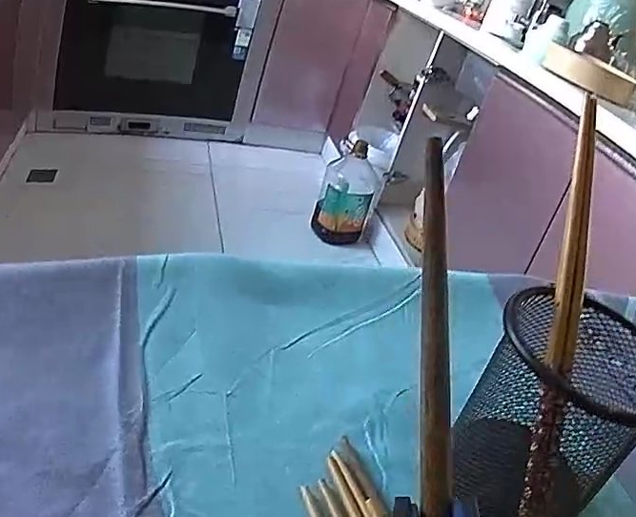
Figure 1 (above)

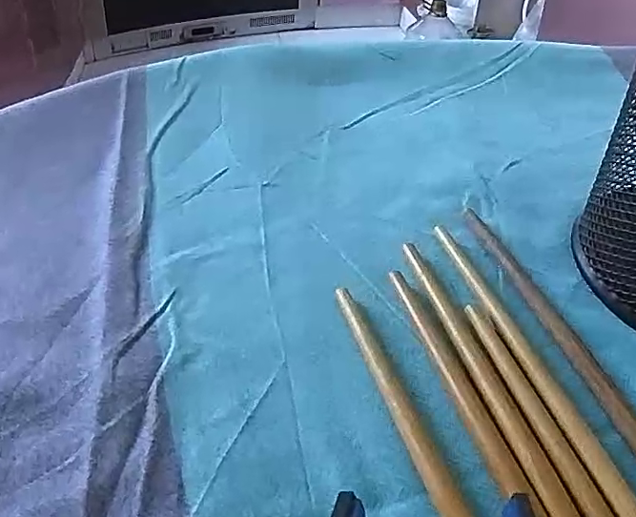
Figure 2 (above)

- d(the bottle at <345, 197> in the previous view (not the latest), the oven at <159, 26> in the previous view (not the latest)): 3ft.
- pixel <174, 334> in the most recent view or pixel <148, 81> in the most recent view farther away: Pixel <148, 81> in the most recent view.
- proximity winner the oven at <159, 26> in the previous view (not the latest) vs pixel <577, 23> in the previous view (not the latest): Pixel <577, 23> in the previous view (not the latest).
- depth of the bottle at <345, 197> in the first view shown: 6ft.
